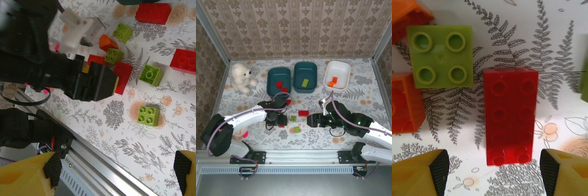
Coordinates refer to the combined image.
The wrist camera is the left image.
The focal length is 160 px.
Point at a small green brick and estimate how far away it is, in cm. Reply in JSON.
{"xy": [149, 114], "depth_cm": 27.2}
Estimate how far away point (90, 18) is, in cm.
24.4
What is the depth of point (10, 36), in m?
0.155
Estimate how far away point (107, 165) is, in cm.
33.5
